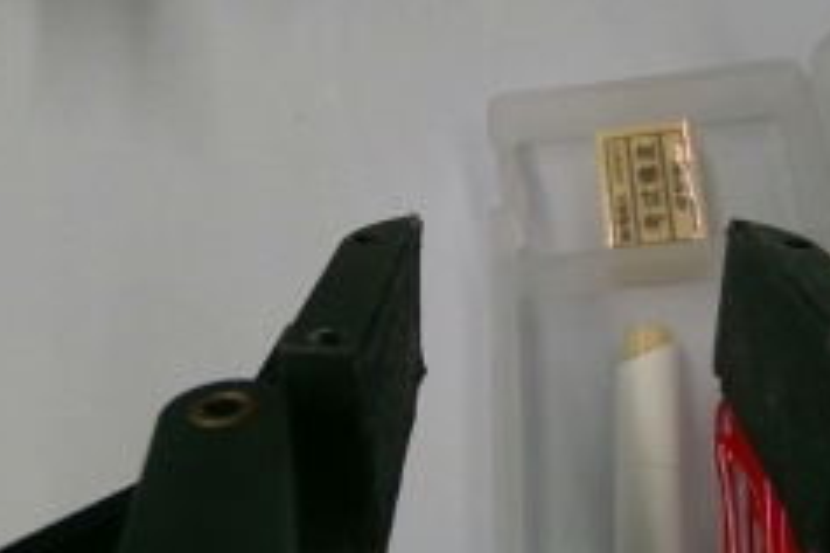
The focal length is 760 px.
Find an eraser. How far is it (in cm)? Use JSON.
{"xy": [649, 183], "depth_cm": 16.8}
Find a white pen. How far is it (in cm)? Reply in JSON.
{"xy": [649, 484], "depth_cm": 14.3}
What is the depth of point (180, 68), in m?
0.231
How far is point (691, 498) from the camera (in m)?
0.151
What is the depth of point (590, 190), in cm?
18.6
